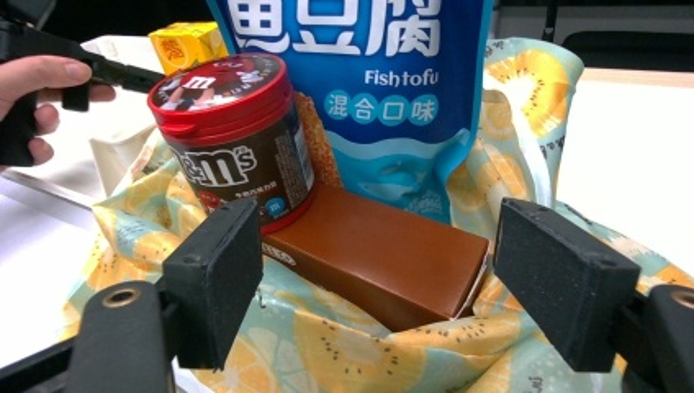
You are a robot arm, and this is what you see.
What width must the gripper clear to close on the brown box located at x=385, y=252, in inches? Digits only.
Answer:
2.1
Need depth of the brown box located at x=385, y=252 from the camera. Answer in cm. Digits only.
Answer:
16.9
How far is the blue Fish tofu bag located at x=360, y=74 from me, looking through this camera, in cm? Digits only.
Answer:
17.6
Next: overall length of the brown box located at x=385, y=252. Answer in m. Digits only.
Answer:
0.095
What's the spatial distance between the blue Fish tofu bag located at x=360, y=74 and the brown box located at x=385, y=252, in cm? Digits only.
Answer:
8.8
